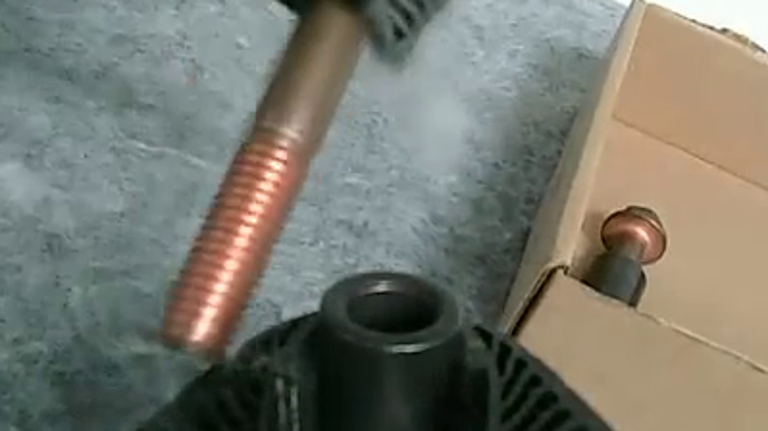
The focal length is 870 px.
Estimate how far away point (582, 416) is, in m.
0.101
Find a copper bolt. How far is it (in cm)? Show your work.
Position in the image: (266, 174)
Edges: (186, 347), (345, 5)
Size in pixels = √((345 − 186)² + (347 − 5)²) = 377 px
Actual size ≈ 4.8 cm
Depth = focal length × actual size ÷ size in pixels = 870 × 4.8 ÷ 377 = 11.1 cm
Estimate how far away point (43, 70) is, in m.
0.264
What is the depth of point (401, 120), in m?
0.301
